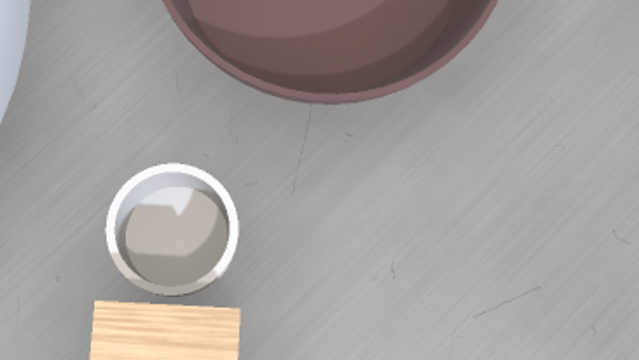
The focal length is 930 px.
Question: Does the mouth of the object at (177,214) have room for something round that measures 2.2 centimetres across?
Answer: yes

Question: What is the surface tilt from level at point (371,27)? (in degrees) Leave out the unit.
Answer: 0

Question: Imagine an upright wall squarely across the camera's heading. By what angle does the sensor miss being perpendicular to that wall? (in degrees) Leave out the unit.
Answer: 12

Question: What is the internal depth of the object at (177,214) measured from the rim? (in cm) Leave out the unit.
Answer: 2.4

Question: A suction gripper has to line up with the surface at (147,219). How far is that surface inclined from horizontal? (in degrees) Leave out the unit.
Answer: 0

